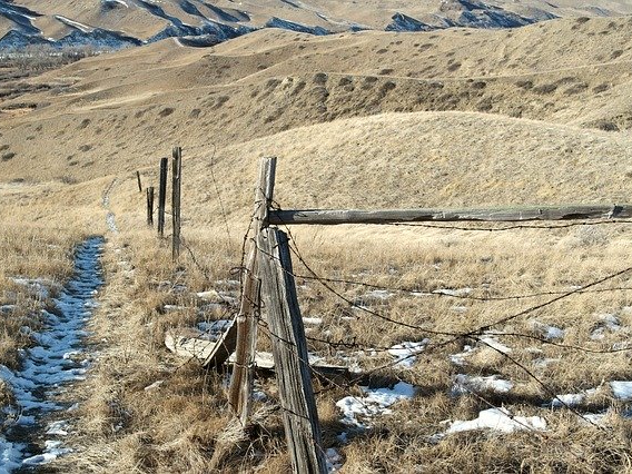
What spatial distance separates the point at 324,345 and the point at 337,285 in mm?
2735

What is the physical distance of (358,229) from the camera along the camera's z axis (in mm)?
19329

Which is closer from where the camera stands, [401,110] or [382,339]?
[382,339]

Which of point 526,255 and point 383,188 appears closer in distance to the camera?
point 526,255

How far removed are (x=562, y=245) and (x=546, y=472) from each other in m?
12.5

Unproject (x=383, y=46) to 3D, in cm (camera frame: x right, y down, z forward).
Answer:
(826, -2345, 6703)

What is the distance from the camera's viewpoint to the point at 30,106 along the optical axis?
241ft

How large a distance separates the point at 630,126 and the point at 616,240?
619 inches

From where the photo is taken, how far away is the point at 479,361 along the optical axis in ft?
18.5

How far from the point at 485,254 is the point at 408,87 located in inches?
1171

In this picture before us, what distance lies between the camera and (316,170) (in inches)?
996

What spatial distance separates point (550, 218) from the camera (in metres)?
3.73

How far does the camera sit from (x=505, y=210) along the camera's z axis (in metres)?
3.73

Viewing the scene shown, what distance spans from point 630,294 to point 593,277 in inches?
49.9

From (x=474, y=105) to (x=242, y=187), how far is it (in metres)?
19.1

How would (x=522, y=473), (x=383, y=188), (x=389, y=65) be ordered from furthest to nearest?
1. (x=389, y=65)
2. (x=383, y=188)
3. (x=522, y=473)

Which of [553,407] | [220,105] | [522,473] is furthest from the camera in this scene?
[220,105]

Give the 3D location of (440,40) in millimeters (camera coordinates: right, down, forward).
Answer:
(14469, -22918, 63715)

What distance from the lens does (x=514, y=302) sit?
776 centimetres

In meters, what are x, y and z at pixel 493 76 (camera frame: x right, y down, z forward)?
(13.35, -12.10, 41.14)

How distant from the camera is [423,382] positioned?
17.2 feet

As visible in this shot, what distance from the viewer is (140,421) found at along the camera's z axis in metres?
4.66

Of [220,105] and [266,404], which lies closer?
[266,404]
